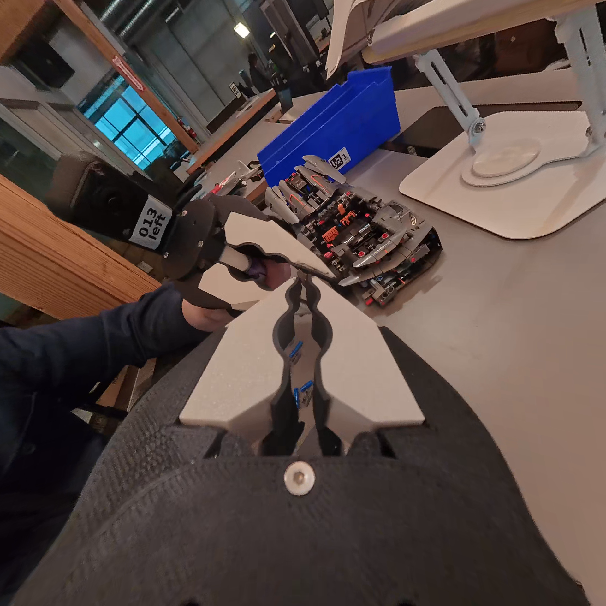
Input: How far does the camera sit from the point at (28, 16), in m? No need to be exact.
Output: 3.01 m
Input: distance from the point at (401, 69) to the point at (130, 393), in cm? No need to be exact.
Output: 354 cm
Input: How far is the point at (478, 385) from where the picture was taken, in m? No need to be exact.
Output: 0.19 m
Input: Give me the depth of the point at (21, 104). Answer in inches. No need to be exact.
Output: 128 in
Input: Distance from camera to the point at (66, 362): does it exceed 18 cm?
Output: yes
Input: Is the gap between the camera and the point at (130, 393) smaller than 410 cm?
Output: yes
